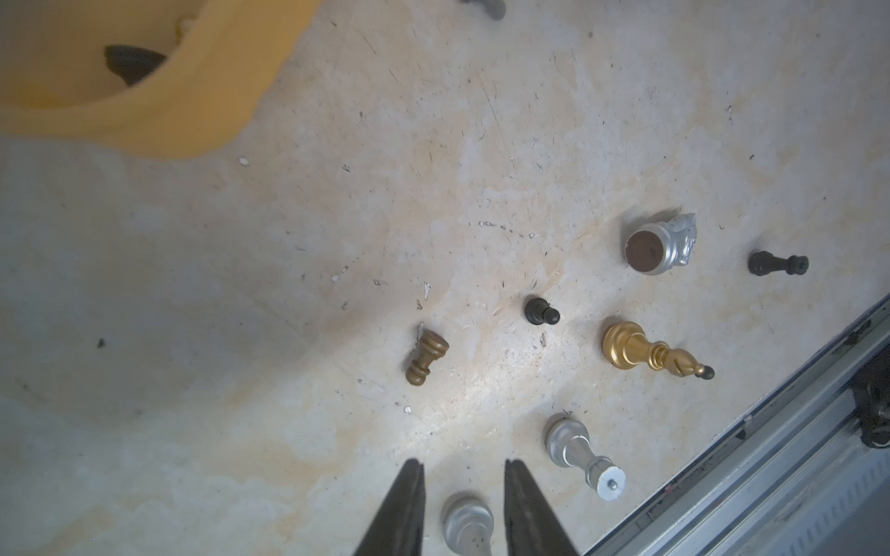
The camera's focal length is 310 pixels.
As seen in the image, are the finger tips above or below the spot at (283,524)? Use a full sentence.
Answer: The finger tips appear above the spot at (283,524) in the image.
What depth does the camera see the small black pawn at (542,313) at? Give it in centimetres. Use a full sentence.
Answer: The estimated depth of the small black pawn at (542,313) from the camera is 17.2 cm.
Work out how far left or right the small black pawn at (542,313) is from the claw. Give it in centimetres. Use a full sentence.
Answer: The side offset from the fingertips to the small black pawn at (542,313) works out to 5.0 cm to the right.
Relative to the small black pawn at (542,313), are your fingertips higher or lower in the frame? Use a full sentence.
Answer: The fingertips are lower in the frame.
